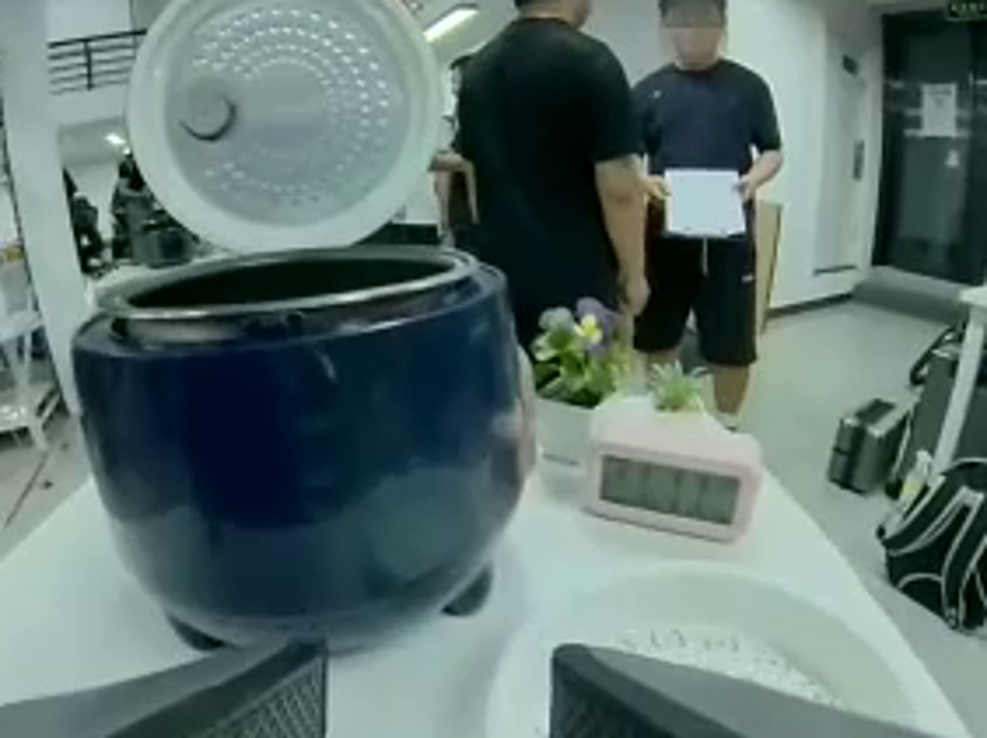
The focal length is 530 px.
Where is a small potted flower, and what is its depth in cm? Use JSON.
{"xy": [575, 351], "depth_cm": 47.2}
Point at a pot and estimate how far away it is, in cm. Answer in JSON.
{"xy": [302, 428], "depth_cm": 22.5}
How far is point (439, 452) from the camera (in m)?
0.26
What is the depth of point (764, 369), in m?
2.69
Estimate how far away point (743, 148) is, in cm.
147.2
